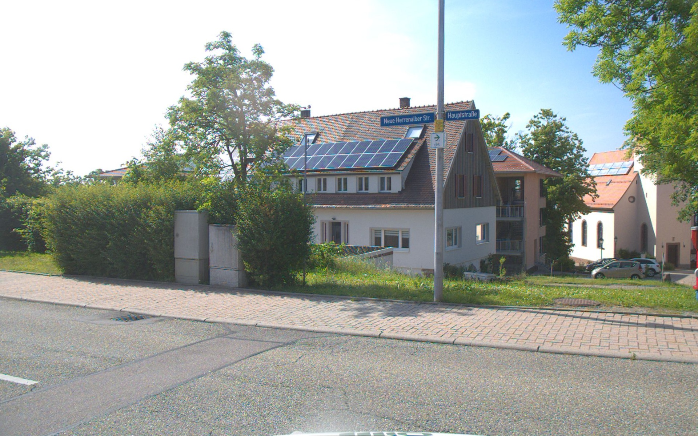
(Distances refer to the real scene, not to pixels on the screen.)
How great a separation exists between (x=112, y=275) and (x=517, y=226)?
48.3 metres

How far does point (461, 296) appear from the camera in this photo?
32.0 ft

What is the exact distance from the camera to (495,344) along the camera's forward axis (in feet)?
22.8

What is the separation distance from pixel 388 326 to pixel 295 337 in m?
1.29

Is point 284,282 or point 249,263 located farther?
point 284,282

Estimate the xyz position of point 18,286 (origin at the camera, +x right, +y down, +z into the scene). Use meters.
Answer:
(-7.77, 1.59, 13.56)

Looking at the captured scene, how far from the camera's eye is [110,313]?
9.66 metres

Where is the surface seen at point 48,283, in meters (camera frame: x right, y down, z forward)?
(-7.11, 1.53, 13.65)

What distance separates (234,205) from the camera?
484 inches

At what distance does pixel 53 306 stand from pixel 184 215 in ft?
10.1

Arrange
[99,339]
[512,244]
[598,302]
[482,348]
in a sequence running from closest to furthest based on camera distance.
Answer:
1. [482,348]
2. [99,339]
3. [598,302]
4. [512,244]

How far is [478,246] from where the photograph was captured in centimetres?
3970

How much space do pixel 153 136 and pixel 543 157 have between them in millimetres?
63930

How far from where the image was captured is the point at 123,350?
6.88 meters

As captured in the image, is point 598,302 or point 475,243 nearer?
point 598,302

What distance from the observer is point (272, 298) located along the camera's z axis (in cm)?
1046

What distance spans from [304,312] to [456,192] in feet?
91.9

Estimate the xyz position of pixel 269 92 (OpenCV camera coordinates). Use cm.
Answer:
(-180, -246, 1233)

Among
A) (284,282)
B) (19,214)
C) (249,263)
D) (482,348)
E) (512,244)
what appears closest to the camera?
(482,348)

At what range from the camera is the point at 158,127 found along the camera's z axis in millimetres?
26102

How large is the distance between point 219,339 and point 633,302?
6.67 m

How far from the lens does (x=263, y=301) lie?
10.2 metres

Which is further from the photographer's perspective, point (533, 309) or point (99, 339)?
point (533, 309)
